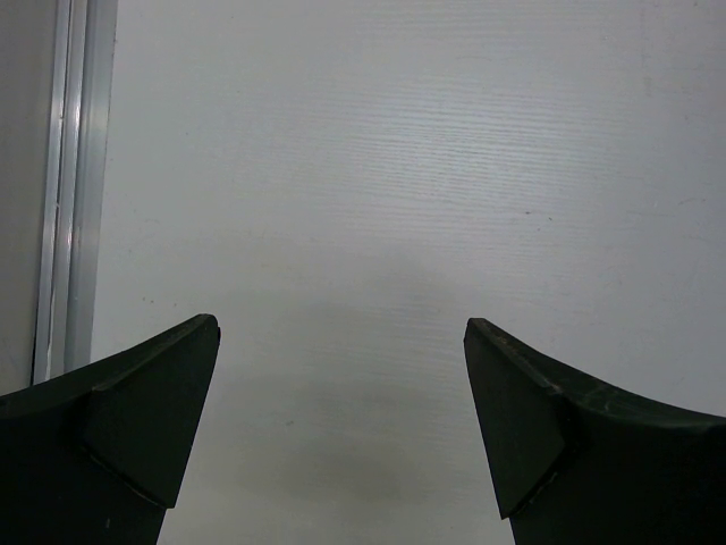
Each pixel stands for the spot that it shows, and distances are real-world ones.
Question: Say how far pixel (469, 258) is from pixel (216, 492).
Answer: 24.6 centimeters.

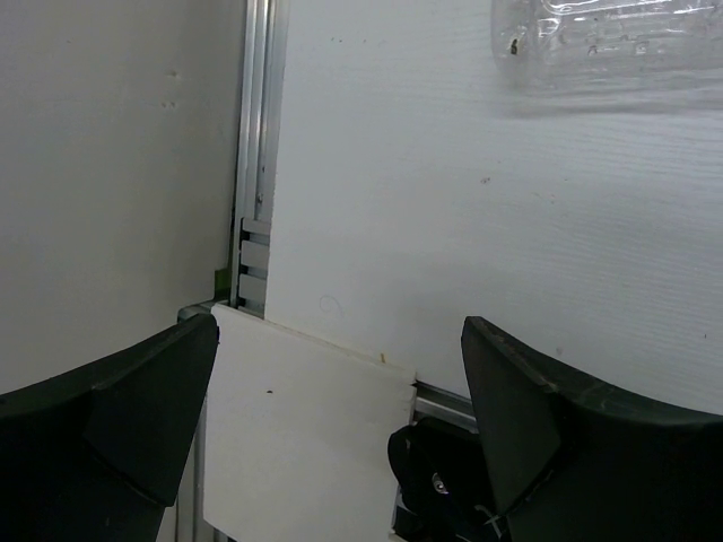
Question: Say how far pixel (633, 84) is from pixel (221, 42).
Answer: 30.9 centimeters.

